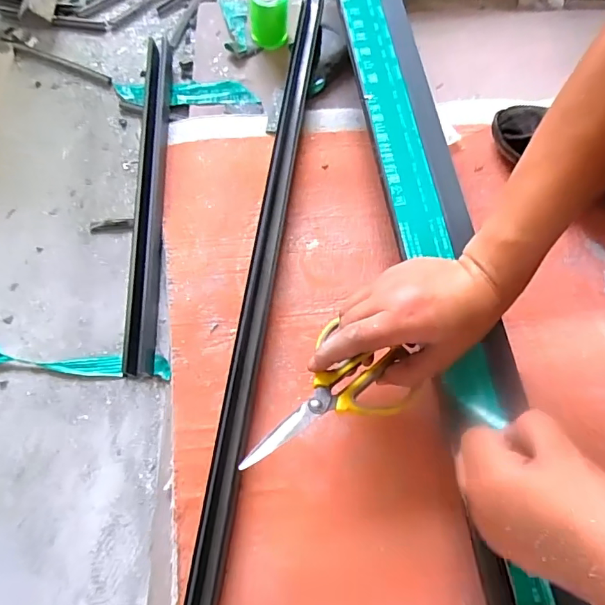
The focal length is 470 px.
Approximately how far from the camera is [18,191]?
0.50 meters

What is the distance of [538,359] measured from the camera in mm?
436

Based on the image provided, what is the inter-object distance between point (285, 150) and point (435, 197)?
0.18 m

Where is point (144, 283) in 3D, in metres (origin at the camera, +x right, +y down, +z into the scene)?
(-0.158, -0.019, 0.471)

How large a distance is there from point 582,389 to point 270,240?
325 millimetres

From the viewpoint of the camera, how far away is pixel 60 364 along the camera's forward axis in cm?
44.2

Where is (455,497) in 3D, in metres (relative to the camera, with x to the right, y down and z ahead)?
(0.127, 0.162, 0.391)

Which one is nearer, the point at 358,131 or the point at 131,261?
the point at 131,261

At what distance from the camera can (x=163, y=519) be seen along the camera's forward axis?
393 millimetres

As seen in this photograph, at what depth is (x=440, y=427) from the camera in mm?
408

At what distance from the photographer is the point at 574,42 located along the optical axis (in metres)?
0.59

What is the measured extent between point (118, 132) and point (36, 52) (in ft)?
0.52

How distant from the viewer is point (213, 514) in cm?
39.1

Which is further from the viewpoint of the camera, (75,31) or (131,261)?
(75,31)

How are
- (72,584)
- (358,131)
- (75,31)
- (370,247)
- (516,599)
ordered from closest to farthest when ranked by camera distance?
(516,599) → (72,584) → (370,247) → (358,131) → (75,31)

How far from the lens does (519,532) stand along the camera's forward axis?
264 mm

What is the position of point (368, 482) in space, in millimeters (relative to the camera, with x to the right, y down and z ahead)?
(56, 151, 394)

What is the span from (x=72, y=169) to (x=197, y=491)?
36.9 centimetres

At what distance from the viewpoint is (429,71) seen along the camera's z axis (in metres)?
0.60

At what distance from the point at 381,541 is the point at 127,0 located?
2.231 ft

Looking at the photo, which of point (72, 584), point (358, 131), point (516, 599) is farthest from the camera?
point (358, 131)

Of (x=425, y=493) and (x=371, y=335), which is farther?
(x=425, y=493)

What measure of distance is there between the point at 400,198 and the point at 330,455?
23.7 centimetres
